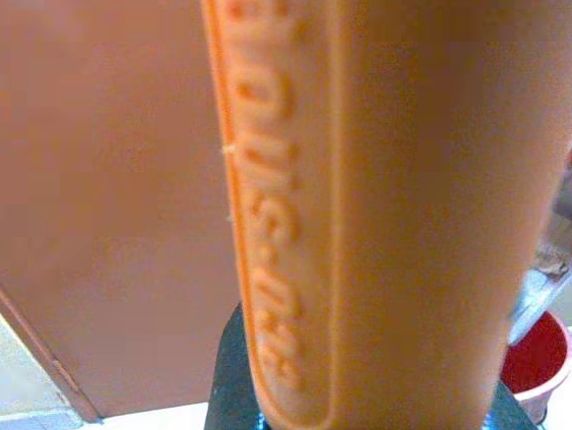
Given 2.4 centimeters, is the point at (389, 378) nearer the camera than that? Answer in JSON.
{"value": false}
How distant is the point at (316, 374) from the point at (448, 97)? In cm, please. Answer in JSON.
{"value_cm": 4}
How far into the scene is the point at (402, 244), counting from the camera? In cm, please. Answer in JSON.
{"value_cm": 5}
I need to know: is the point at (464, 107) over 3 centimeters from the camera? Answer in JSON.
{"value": true}
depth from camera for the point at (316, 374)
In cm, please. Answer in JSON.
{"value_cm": 6}
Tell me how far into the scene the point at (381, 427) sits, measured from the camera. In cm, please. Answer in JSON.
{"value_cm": 6}
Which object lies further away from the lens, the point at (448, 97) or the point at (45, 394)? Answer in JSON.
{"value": "point at (45, 394)"}
